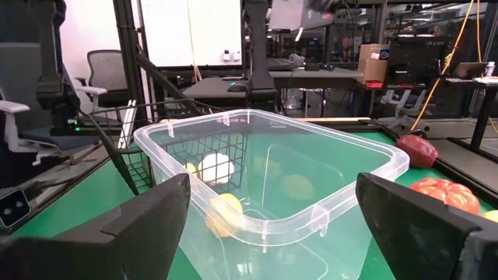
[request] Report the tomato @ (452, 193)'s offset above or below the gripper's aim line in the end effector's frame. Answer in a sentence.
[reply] Viewed through the wrist-mounted camera, the tomato @ (452, 193) is displaced vertically from the gripper's boresight by 125 millimetres down.
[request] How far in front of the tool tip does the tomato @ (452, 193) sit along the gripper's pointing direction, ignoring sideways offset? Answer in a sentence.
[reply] Along where the gripper points, the separation between its tips and the tomato @ (452, 193) is 192 millimetres.
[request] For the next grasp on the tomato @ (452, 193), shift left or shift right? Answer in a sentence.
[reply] The tomato @ (452, 193) is positioned to the gripper's right.
